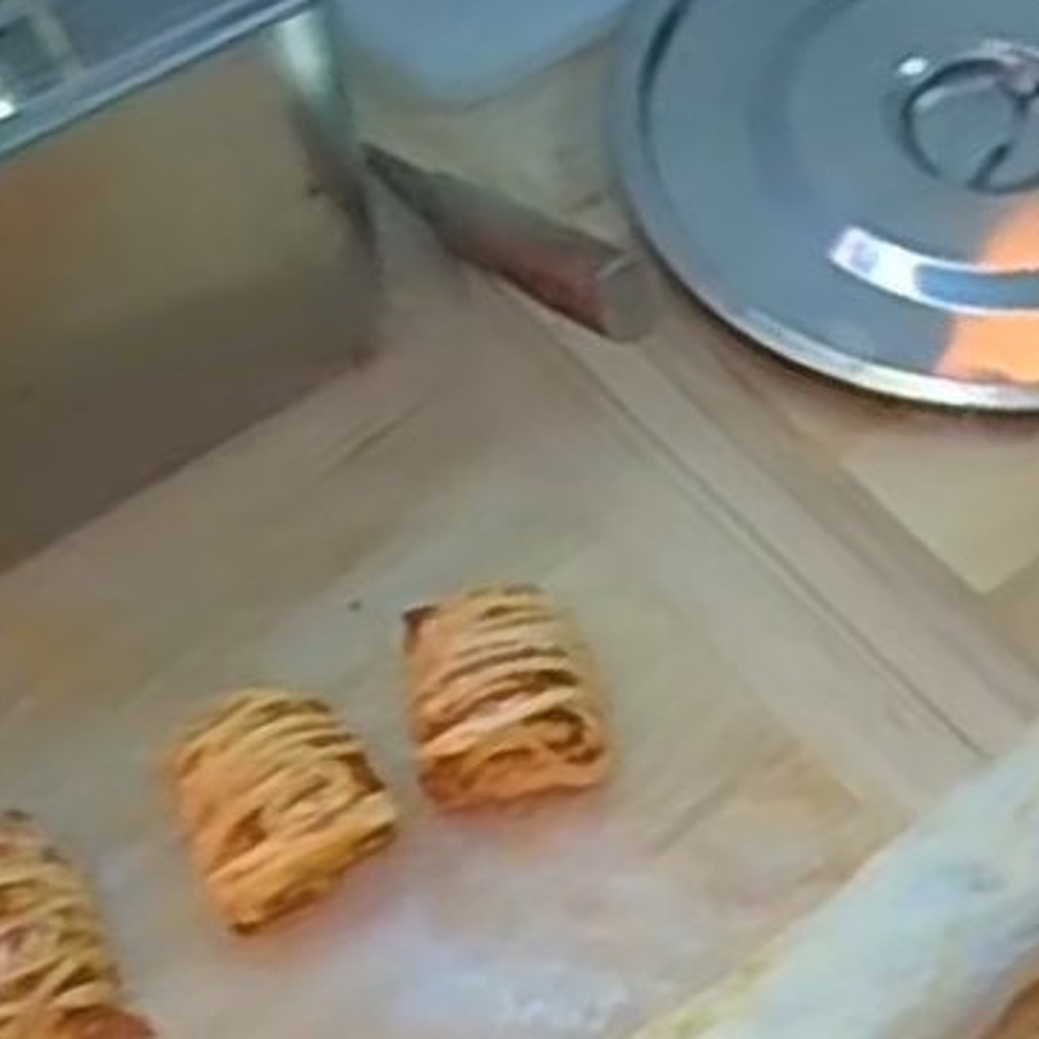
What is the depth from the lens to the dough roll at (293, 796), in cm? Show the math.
Edges: (225, 696), (323, 895)
Physical size across the view ≈ 6.6 cm
Apparent size = sqrt((323 - 225)^2 + (895 - 696)^2) = 222 px
Focal length ≈ 2060 px
Depth = focal length * physical size / apparent size = 2060 * 6.6 / 222 = 61.2 cm
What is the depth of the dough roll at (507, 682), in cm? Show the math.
Edges: (505, 583), (505, 803)
Physical size across the view ≈ 6.8 cm
Apparent size = 803 - 583 = 220 px
Depth = focal length * physical size / apparent size = 2060 * 6.8 / 220 = 63.7 cm
